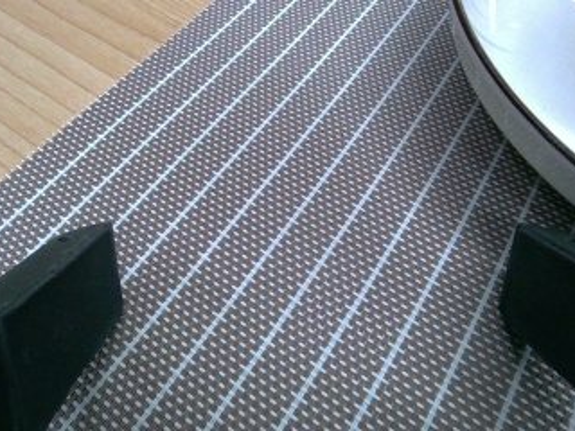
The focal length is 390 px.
Q: Depth-wise, which is further back, pixel (207, 352) or pixel (426, 74)?
A: pixel (426, 74)
Q: Find how much deeper pixel (277, 45) is than pixel (153, 270) in this image. I need it in mm.
A: 38
Q: From where this photo was taken, how far away is pixel (56, 316) in mm?
A: 62
Q: Would you say pixel (453, 189) sits under 60 millimetres away from the camera? Write 1 for yes and 0 for no.
A: 0
